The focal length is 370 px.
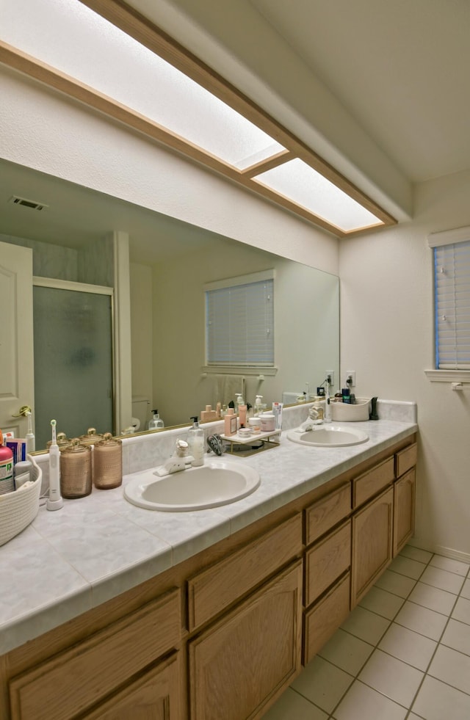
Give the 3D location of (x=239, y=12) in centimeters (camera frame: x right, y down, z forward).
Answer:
(1, -103, 109)

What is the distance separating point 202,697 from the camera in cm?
96

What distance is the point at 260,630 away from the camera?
1133 millimetres

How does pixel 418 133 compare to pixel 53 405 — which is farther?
pixel 418 133

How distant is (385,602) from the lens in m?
1.93

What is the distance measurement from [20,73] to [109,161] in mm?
336

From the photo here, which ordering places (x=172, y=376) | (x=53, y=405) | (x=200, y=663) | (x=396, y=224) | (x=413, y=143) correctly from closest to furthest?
(x=200, y=663) < (x=53, y=405) < (x=172, y=376) < (x=413, y=143) < (x=396, y=224)

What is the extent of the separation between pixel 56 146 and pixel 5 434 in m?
0.94

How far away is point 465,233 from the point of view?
2168 millimetres

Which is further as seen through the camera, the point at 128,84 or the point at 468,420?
the point at 468,420

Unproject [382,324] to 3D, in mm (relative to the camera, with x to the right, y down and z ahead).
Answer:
(1026, -244, 2533)

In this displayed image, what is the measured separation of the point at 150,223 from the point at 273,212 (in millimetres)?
913

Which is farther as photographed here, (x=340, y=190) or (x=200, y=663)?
(x=340, y=190)

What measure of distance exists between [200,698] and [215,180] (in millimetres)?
1927

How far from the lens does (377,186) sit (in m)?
1.91

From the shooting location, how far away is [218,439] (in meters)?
1.65

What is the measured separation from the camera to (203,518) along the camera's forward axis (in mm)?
1000

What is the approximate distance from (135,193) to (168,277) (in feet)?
1.15

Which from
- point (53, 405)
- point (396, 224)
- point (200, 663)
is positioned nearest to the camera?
point (200, 663)

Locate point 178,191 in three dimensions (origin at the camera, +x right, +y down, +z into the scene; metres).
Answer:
(-0.25, -0.74, 1.60)

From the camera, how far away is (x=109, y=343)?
1389 millimetres

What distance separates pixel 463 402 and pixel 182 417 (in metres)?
1.71

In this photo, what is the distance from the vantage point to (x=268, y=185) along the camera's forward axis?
75.8 inches
